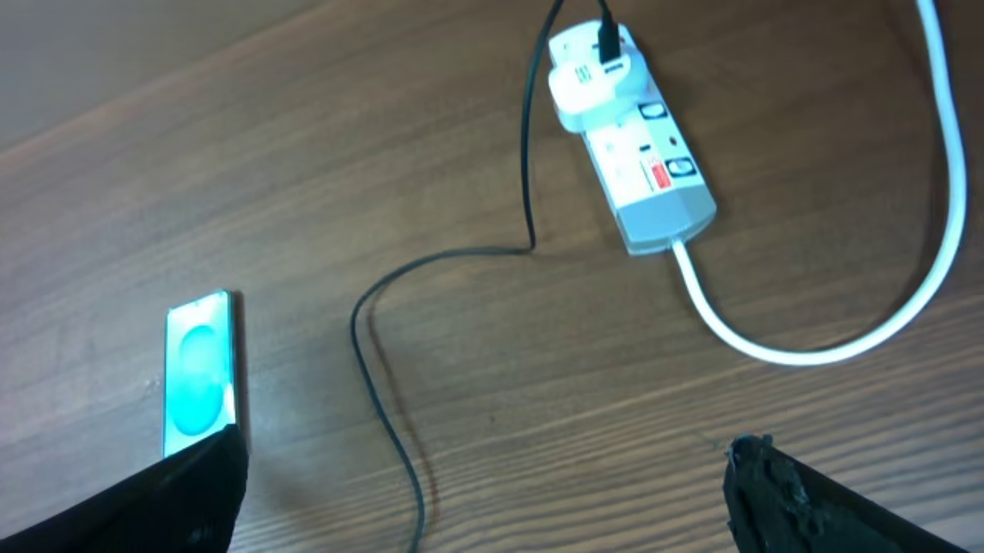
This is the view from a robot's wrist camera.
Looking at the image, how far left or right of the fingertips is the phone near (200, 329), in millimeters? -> left 252 mm
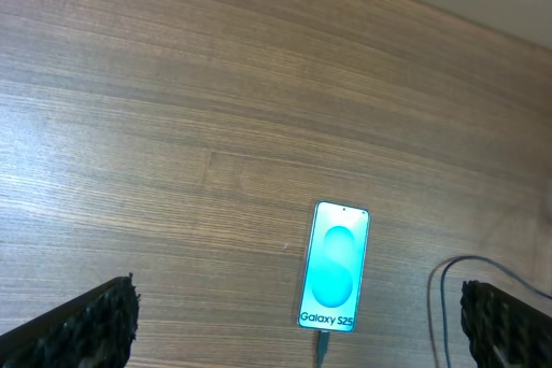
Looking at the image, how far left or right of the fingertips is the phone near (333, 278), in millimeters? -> right 31 mm
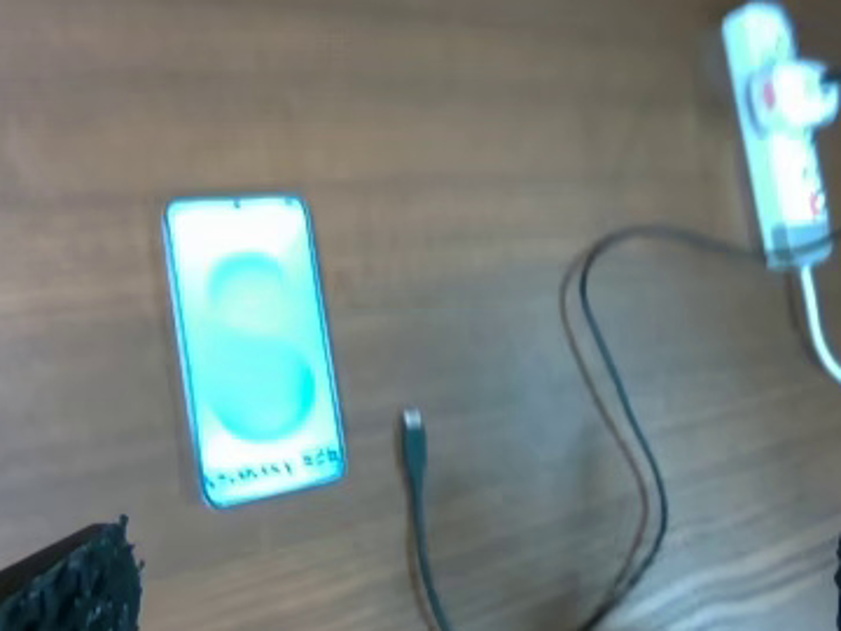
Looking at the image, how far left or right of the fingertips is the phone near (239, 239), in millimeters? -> left 131 mm
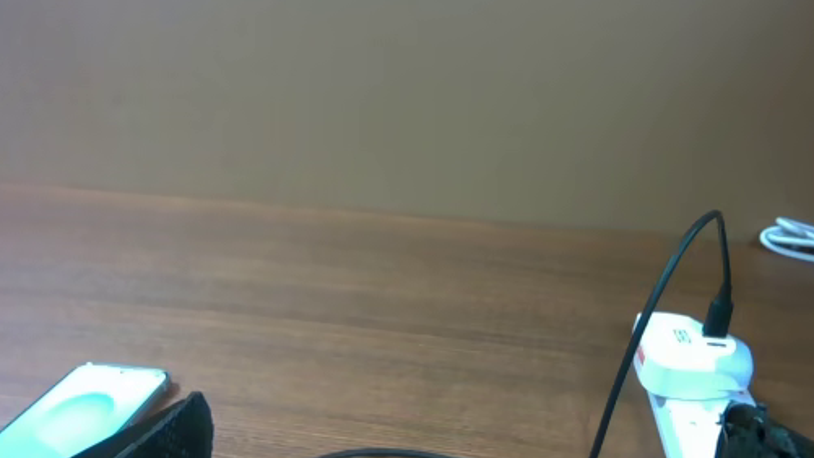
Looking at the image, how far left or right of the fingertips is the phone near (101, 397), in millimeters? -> left 236 mm
